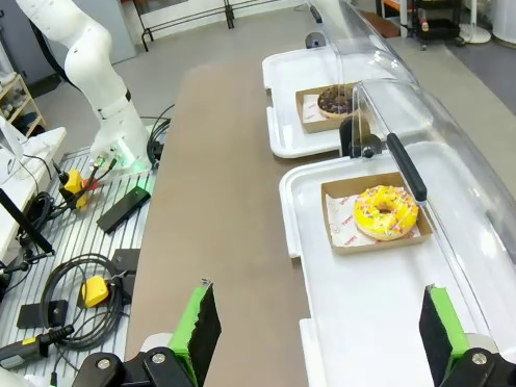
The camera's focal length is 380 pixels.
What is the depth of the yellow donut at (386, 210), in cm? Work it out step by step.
Physical size ≈ 9.1 cm
Edge pixels: (354, 212), (417, 212)
Size in the image = 417 − 354 = 63 px
Depth = focal length × physical size / size in the image = 380 × 9.1 / 63 = 54.9 cm
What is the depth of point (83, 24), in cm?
75.8
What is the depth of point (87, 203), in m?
0.935
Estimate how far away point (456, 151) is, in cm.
40.2
